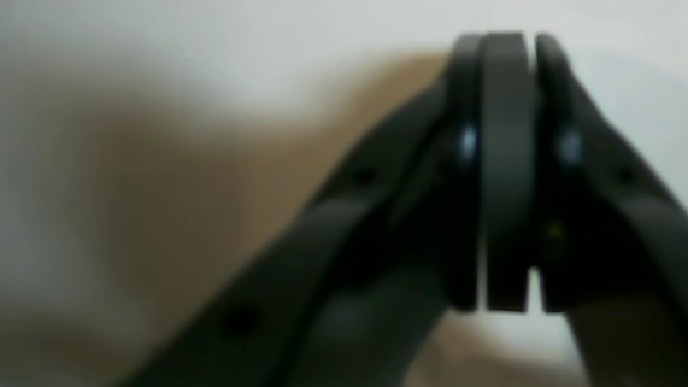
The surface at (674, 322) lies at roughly 61 millimetres from the camera.
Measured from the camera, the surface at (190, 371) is 65 millimetres away.
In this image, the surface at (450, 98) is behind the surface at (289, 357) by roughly 34 millimetres.
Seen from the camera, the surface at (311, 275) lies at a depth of 73 millimetres.
